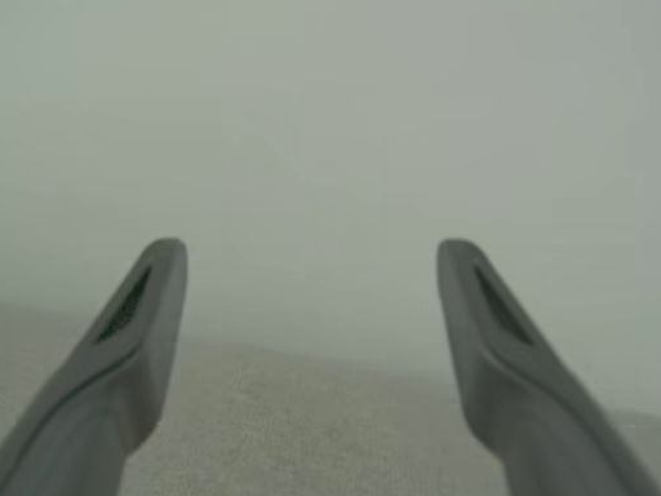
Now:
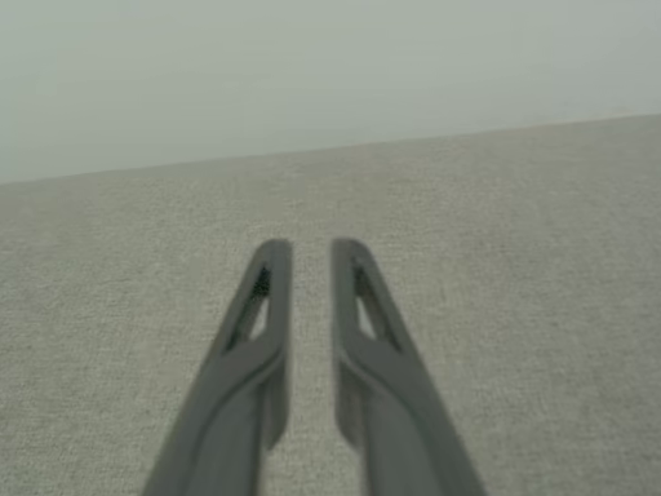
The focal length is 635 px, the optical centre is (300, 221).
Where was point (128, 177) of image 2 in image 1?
[62, 340]
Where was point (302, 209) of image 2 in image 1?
[234, 461]
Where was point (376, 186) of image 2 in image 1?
[323, 448]
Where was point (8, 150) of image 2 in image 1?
out of view
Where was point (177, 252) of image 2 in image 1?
hidden
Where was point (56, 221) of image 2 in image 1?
out of view
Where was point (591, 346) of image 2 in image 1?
out of view
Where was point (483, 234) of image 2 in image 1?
out of view
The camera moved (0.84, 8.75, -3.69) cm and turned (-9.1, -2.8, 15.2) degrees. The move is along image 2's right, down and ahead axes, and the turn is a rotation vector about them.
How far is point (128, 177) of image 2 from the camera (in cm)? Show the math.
Same point in image 1: (62, 340)
Lens distortion: small
With the camera's turn undone = (62, 340) rotated by (9.1, 2.8, -15.2) degrees = (126, 290)
Disparity in y = 290 − 177 = 113 px
Pixels from centre = 290 − 221 = 69 px
Depth = (focal length × move down − pixels from centre × move ahead) ÷ disparity = (635 × 8.75 − 69 × (-3.69)) ÷ 113 = (5556.25 − (-254.61)) ÷ 113 = 5810.86 ÷ 113 = 51.4 cm
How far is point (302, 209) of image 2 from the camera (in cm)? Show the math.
Same point in image 1: (234, 461)
Lens distortion: small
With the camera's turn undone = (234, 461) rotated by (9.1, 2.8, -15.2) degrees = (316, 357)
Disparity in y = 357 − 209 = 148 px
Pixels from centre = 357 − 221 = 136 px
Depth = (focal length × move down − pixels from centre × move ahead) ÷ disparity = (635 × 8.75 − 136 × (-3.69)) ÷ 148 = (5556.25 − (-501.84)) ÷ 148 = 6058.09 ÷ 148 = 40.9 cm
